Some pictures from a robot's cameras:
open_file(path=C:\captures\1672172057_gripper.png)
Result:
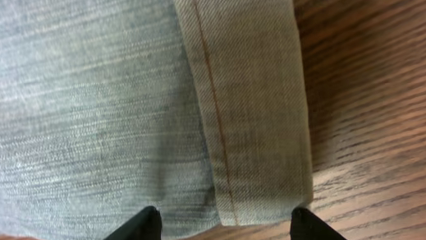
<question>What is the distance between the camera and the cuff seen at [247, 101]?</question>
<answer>approx. 3.5 inches</answer>
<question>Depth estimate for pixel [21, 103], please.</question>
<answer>approx. 4.3 inches</answer>
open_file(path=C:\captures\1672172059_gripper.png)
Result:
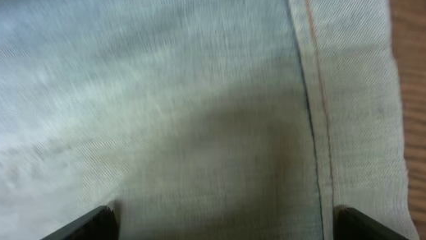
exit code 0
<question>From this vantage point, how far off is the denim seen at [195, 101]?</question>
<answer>approx. 4.4 inches</answer>
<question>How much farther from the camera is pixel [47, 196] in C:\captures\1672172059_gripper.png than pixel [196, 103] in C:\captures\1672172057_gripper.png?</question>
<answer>0.8 inches</answer>
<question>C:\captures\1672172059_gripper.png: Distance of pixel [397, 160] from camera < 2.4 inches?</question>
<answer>no</answer>
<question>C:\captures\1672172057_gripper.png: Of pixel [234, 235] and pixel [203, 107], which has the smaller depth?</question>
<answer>pixel [203, 107]</answer>
